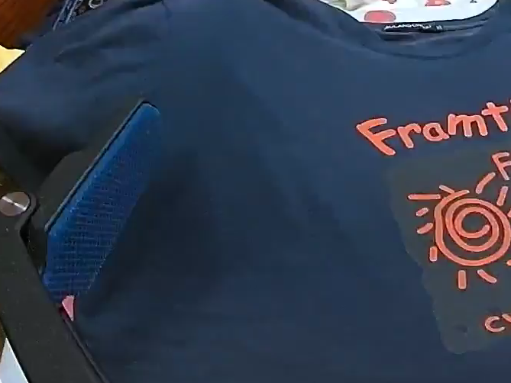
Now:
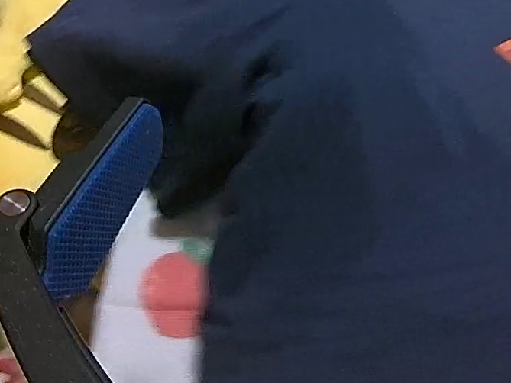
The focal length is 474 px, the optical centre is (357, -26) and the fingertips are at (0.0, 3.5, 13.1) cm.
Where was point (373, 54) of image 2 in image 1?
[232, 135]
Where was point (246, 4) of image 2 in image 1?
[128, 89]
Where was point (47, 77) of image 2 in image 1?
out of view
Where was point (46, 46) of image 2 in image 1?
out of view
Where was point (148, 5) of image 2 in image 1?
[55, 86]
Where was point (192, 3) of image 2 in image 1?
[88, 87]
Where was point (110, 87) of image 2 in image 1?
[23, 153]
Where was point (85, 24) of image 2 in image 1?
[6, 100]
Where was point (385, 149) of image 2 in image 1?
[234, 217]
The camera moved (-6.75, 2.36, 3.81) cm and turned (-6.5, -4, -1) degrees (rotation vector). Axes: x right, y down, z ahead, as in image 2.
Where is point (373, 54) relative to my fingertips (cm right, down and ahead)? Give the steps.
Same point in image 1: (232, 135)
Lens distortion: too large to triangulate
Depth by eye ≈ 24.9 cm
Right of the camera = (x - centre x) * depth / focal length = (373 - 357) * 24.9 / 474 = 0.8 cm
Down from the camera = (y - centre y) * depth / focal length = (54 - (-26)) * 24.9 / 474 = 4.2 cm
From the fingertips = (right, down, depth) - fingertips = (0.8, 4.2, 24.9) - (0.0, 3.5, 13.1) = (0.8, 0.7, 11.8) cm
Would closing now pinch that exact spot? no
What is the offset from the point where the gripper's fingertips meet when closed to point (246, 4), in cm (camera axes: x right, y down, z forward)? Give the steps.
Same point in image 1: (128, 89)
Lens distortion: too large to triangulate
Depth by eye ≈ 24.2 cm
Right of the camera = (x - centre x) * depth / focal length = (246 - 357) * 24.2 / 474 = -5.7 cm
Down from the camera = (y - centre y) * depth / focal length = (4 - (-26)) * 24.2 / 474 = 1.5 cm
From the fingertips = (right, down, depth) - fingertips = (-5.7, 1.5, 24.2) - (0.0, 3.5, 13.1) = (-5.7, -2.0, 11.1) cm
Would closing now pinch that exact spot? no
